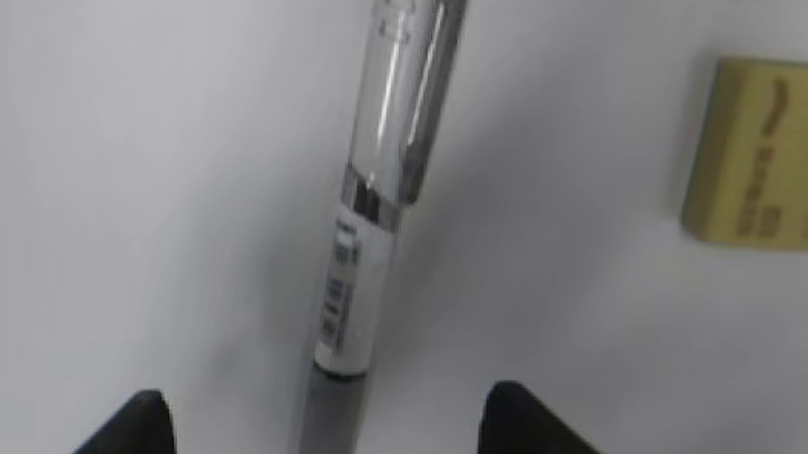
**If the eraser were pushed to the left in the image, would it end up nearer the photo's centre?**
Yes

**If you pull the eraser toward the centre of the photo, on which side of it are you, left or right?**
Left

